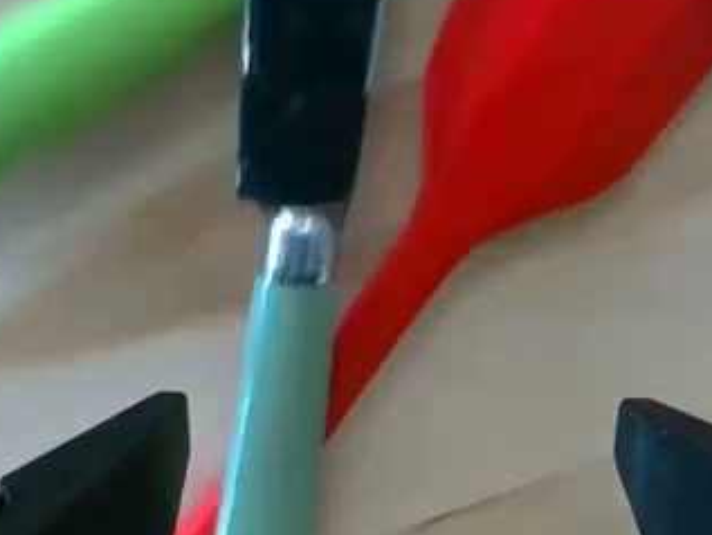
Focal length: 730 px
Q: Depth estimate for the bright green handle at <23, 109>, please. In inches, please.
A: 4.1 inches
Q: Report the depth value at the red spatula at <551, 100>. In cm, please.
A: 11.0 centimetres
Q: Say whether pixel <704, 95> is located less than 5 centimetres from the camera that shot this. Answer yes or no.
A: no
